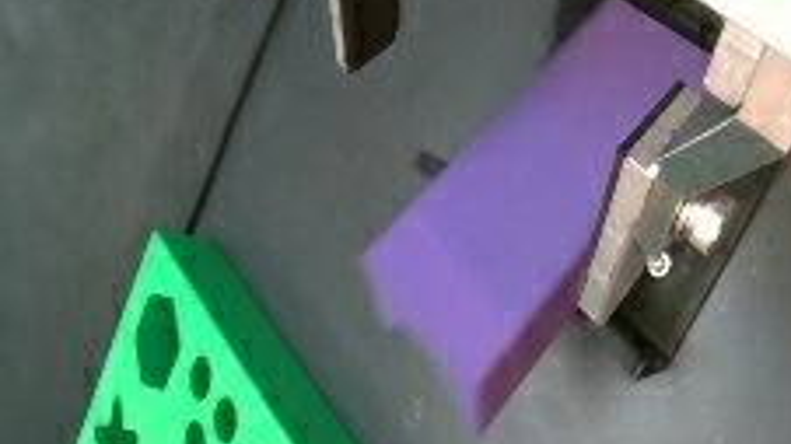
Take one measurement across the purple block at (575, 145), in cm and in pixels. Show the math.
Actual size ≈ 15.0 cm
Edge pixels: (423, 343), (666, 28)
Size in pixels = √((666 − 423)² + (343 − 28)²) = 398 px
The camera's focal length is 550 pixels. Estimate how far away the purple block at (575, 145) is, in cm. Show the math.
Distance from the camera = focal length × actual size ÷ size in pixels = 550 × 15.0 ÷ 398 = 20.7 cm
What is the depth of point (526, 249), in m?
0.196
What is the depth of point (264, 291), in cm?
40.1
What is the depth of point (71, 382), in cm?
45.8
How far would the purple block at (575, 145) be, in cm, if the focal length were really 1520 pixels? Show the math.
Distance from the camera = focal length × actual size ÷ size in pixels = 1520 × 15.0 ÷ 398 = 57.3 cm
